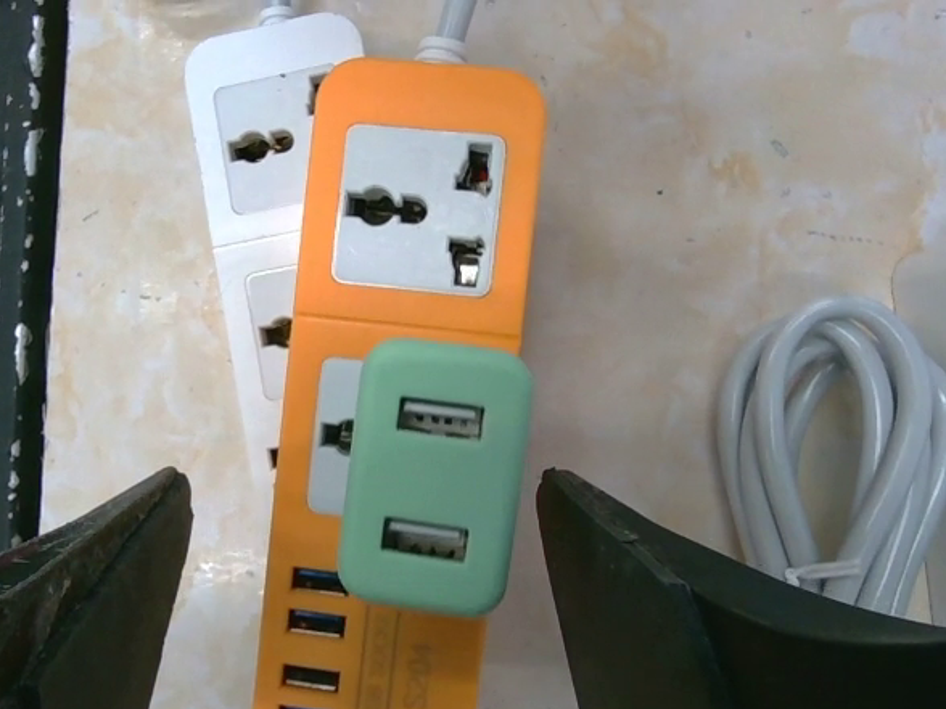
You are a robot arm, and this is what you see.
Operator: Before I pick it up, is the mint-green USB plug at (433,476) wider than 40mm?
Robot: no
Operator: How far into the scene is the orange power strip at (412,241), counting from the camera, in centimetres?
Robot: Depth: 14.5cm.
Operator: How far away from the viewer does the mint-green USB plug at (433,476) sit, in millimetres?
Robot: Looks like 101mm.
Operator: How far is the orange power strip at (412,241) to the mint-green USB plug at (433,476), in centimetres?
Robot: Close to 6.2cm.
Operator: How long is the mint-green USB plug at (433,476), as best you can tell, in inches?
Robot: 1.5in or so.
